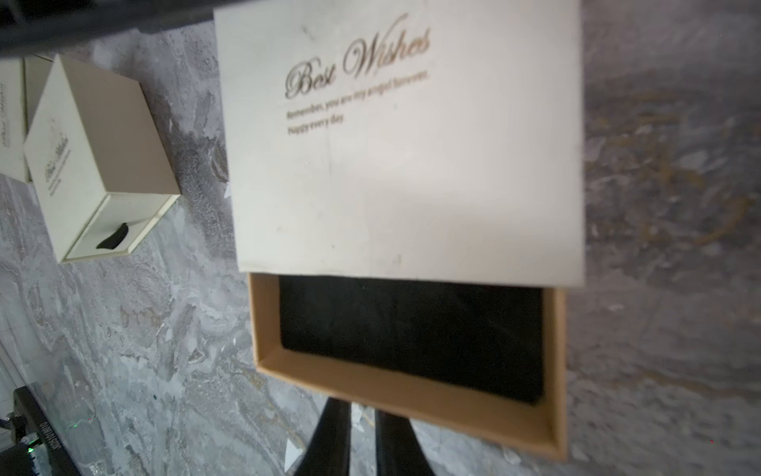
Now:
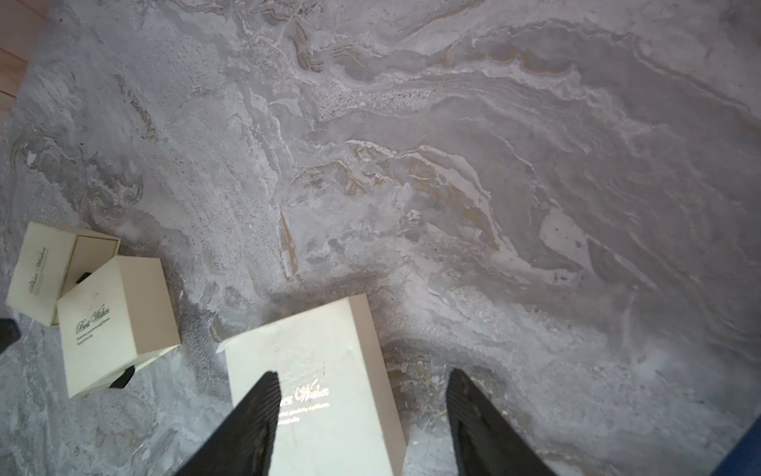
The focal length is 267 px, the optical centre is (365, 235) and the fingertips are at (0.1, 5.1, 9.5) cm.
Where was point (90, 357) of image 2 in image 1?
[64, 208]
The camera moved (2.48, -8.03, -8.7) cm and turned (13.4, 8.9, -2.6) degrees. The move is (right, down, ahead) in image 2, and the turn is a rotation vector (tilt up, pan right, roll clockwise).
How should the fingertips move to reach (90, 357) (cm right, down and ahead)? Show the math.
In image 1: (64, 208)
Lens distortion: small
With the camera's turn undone = (64, 208) rotated by (-13.4, -8.9, 2.6) degrees = (-49, 254)
Shift in x = -49 − 90 = -139 px
Pixels from centre = -49 − 365 = -414 px
Depth = (focal length × move right − pixels from centre × move ahead) ÷ shift = (267 × 2.48 − (-414) × (-8.7)) ÷ (-139) = (662.16 − 3601.8) ÷ (-139) = -2939.64 ÷ (-139) = 21.1 cm
Right of the camera ≈ -21.8 cm
Down from the camera ≈ 9.1 cm
Offset = (right, down, depth) − fingertips = (-21.8, 9.1, 21.1) − (0.1, 5.1, 9.5) = (-21.9, 4.0, 11.6) cm
Between the fingers? no
